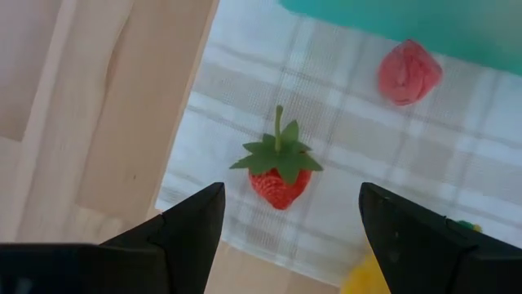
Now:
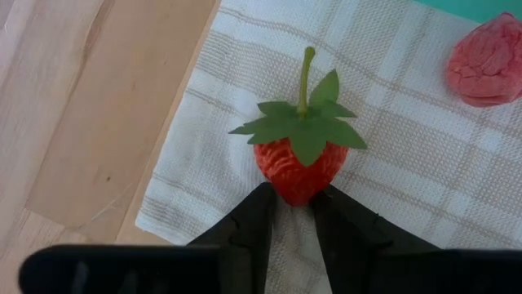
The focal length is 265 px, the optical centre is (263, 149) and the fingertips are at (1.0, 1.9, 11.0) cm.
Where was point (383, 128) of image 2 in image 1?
[340, 123]
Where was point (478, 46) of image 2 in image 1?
[392, 65]
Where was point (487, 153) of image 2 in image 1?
[415, 137]
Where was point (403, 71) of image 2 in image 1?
[351, 79]
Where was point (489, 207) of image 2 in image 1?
[420, 175]
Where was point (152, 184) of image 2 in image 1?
[167, 178]
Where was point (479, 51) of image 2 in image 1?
[393, 69]
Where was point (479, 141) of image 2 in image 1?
[408, 129]
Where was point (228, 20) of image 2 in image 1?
[215, 52]
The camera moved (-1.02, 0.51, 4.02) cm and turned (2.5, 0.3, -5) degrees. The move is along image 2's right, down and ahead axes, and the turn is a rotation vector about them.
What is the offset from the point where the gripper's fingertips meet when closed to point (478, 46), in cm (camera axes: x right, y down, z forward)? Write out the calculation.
Match in image 1: (392, 65)
Lens distortion: small
With the camera's turn undone = (392, 65) rotated by (-2.5, -0.3, 5) degrees = (395, 89)
Disparity in x = 395 - 478 = -83 px
Pixels from centre = 395 - 263 = 132 px
Depth = (focal length * move right - pixels from centre * move ahead) / disparity = (265 * (-1.02) - 132 * 4.02) / (-83) = (-270.3 - 530.64) / (-83) = -800.94 / (-83) = 9.6 cm
Right of the camera = (x - centre x) * depth / focal length = (478 - 263) * 9.6 / 265 = 7.8 cm
Down from the camera = (y - centre y) * depth / focal length = (46 - 149) * 9.6 / 265 = -3.7 cm
From the fingertips = (right, down, depth) - fingertips = (7.8, -3.7, 9.6) - (1.0, 1.9, 11.0) = (6.8, -5.6, -1.4) cm
Would the fingertips close on that exact spot? no
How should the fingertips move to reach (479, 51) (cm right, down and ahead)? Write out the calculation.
Match in image 1: (393, 69)
Lens distortion: small
With the camera's turn undone = (393, 69) rotated by (-2.5, -0.3, 5) degrees = (396, 93)
Disparity in x = 396 - 479 = -83 px
Pixels from centre = 396 - 263 = 133 px
Depth = (focal length * move right - pixels from centre * move ahead) / disparity = (265 * (-1.02) - 133 * 4.02) / (-83) = (-270.3 - 534.66) / (-83) = -804.96 / (-83) = 9.7 cm
Right of the camera = (x - centre x) * depth / focal length = (479 - 263) * 9.7 / 265 = 7.9 cm
Down from the camera = (y - centre y) * depth / focal length = (51 - 149) * 9.7 / 265 = -3.6 cm
From the fingertips = (right, down, depth) - fingertips = (7.9, -3.6, 9.7) - (1.0, 1.9, 11.0) = (6.9, -5.5, -1.3) cm
Would the fingertips close on that exact spot? no
